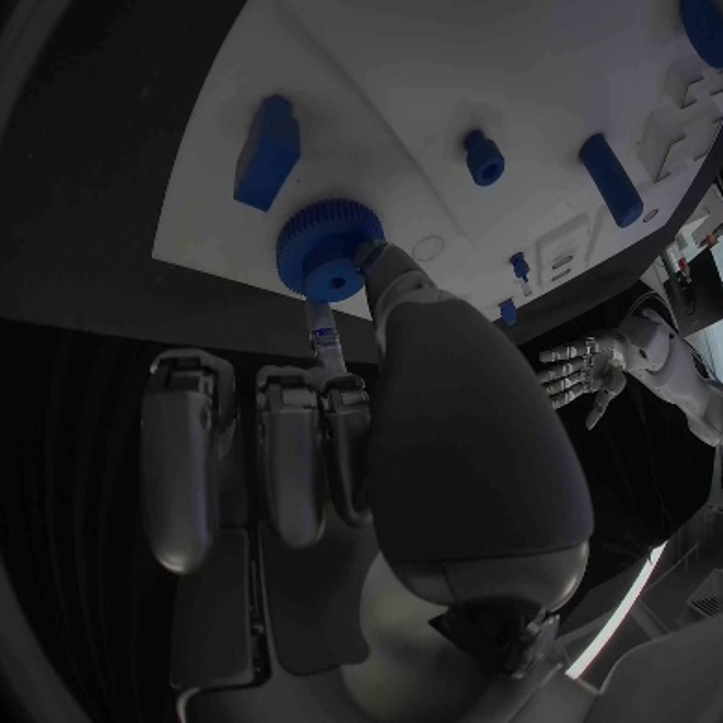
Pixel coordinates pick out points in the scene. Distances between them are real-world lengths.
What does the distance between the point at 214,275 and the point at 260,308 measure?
0.160 ft

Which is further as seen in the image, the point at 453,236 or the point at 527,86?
the point at 453,236

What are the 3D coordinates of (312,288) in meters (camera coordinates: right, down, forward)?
(-0.027, -0.032, 0.132)

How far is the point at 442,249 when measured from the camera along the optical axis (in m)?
0.16

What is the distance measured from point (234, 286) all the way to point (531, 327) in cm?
58.2

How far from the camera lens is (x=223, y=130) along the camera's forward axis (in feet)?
0.21

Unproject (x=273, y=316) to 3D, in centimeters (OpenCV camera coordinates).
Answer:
(-7.3, -2.9, 19.6)

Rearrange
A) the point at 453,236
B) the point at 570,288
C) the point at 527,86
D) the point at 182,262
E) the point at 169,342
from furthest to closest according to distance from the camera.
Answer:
the point at 570,288, the point at 169,342, the point at 453,236, the point at 182,262, the point at 527,86

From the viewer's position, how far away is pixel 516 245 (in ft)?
0.57

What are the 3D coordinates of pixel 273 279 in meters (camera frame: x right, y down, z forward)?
(-0.057, -0.042, 0.151)

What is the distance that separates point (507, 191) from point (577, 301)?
485 millimetres

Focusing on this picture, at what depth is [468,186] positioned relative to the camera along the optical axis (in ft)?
0.32

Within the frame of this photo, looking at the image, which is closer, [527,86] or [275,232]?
[527,86]

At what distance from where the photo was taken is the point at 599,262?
23.1 cm

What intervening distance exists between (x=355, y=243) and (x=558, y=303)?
1.493 feet

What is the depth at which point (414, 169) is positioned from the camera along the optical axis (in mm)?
99

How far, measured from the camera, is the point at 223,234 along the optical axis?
106 mm

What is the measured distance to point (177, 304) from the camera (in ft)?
0.48

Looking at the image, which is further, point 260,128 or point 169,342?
point 169,342

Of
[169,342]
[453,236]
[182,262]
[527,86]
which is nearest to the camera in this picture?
[527,86]

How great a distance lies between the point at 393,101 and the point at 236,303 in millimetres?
150

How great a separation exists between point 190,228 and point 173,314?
0.283 feet

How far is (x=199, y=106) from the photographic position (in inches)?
2.12
